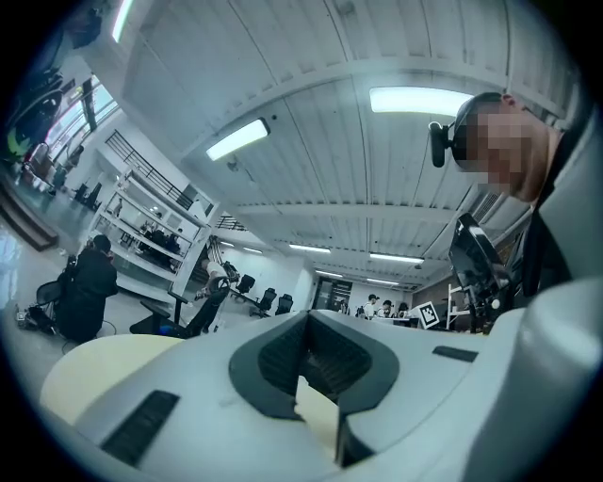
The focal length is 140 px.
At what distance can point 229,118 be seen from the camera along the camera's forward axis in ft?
4.164

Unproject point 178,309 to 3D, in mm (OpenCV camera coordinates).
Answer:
(-1286, 731, 1101)

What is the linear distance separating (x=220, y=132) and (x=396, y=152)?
2.230 meters

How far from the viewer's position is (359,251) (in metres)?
3.953

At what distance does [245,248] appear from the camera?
18.243 ft

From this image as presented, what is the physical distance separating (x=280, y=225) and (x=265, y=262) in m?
1.907

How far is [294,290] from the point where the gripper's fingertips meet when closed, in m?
4.693

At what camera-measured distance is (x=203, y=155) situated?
2.168 meters

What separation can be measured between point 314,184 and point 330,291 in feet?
12.920

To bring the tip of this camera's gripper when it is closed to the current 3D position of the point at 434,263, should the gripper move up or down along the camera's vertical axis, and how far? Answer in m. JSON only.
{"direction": "down", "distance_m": 0.618}

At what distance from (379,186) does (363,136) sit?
795mm

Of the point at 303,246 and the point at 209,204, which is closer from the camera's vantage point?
the point at 303,246

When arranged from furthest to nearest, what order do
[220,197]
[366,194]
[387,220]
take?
1. [220,197]
2. [387,220]
3. [366,194]

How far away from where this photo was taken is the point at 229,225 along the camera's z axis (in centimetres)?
594.2

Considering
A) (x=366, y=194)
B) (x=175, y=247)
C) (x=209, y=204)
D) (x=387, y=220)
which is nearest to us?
(x=366, y=194)

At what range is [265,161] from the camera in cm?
205.0

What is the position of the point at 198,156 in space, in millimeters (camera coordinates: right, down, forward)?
(-2072, -1629, 2210)

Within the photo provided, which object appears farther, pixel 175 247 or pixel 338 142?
pixel 175 247

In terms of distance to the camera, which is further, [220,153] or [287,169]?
[287,169]

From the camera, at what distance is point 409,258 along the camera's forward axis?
2.615m

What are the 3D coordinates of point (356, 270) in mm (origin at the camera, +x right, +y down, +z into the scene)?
(1918, 1147, 4853)

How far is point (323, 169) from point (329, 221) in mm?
1360

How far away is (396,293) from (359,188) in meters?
4.572

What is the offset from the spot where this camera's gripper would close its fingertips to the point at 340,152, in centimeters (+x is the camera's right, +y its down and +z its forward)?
(45.9, -113.5, 147.0)

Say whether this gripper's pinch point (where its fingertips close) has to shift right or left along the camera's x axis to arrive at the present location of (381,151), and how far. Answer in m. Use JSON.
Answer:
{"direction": "right", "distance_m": 0.897}

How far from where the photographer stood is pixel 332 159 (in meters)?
1.717

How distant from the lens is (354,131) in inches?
50.61
